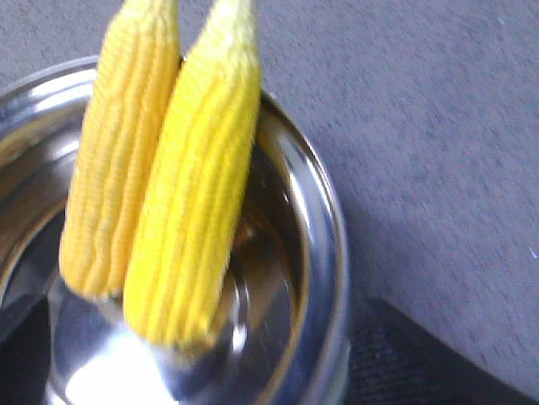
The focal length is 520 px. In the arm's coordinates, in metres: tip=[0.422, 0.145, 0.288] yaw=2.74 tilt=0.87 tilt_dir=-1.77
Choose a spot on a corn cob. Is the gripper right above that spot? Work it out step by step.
Corn cob: at (138, 68)
Where the gripper would land: (253, 393)
Offset right in the picture: about -0.048 m
Offset up in the picture: about 0.145 m
Picture right, in the arm's axes = (cos(yaw), sin(yaw)) = (cos(2.74), sin(2.74)) = (-0.920, 0.391)
Picture up, in the arm's axes = (-sin(yaw), cos(yaw)) = (-0.391, -0.920)
Move = offset right * picture right + offset up * picture up = -0.048 * (-0.920, 0.391) + 0.145 * (-0.391, -0.920) = (-0.013, -0.152) m
Target = tip + move = (0.422, 0.145) + (-0.013, -0.152) = (0.409, -0.007) m
Distance to move = sqrt((-0.013)^2 + (-0.152)^2) = 0.153 m
Lined up (within 0.02 m)? 0.153 >= 0.02, so no
